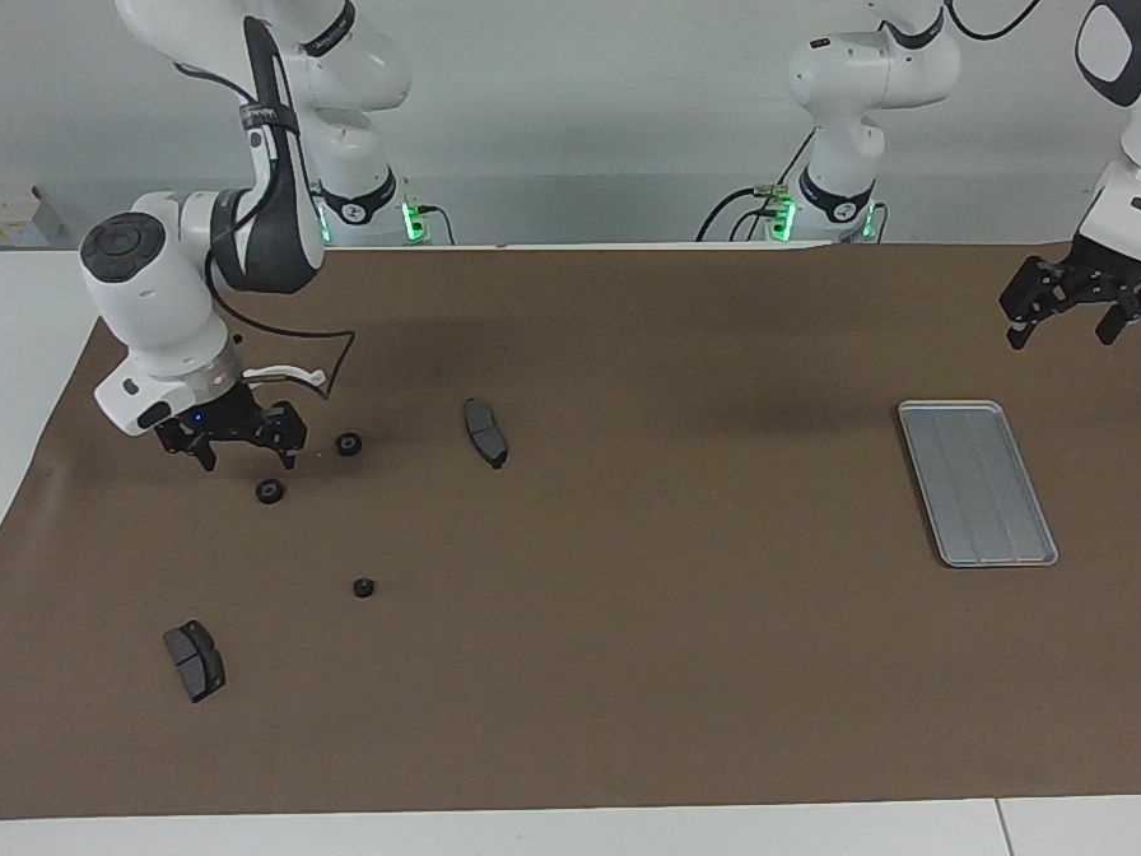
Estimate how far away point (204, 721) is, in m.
0.819
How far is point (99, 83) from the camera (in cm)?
164.8
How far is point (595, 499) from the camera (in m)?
0.980
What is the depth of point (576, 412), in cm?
106.1
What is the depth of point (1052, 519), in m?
0.977
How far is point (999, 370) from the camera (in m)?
1.107
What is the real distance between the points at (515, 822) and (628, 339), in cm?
63.4
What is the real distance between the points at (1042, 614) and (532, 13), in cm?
138.8
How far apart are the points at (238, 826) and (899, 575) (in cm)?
75.7
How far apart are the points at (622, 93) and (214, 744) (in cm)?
145.9
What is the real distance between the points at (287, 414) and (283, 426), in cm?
1.3
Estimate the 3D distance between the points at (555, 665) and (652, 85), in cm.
131.1
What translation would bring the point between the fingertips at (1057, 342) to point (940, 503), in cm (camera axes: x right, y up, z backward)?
-2.8, -18.7, -20.4
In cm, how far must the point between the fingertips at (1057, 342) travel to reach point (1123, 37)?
28.9
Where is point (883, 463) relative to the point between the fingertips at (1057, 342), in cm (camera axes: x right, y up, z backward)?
-8.4, -14.0, -24.7
